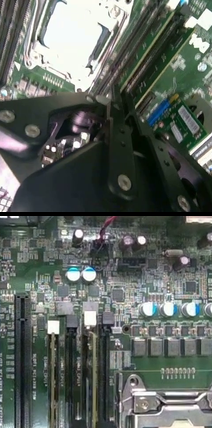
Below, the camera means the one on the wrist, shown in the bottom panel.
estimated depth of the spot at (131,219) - 18.5 cm
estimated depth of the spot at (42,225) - 18.4 cm
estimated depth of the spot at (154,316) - 19.4 cm
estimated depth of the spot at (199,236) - 19.4 cm
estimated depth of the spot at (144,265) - 18.7 cm
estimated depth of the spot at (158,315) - 19.5 cm
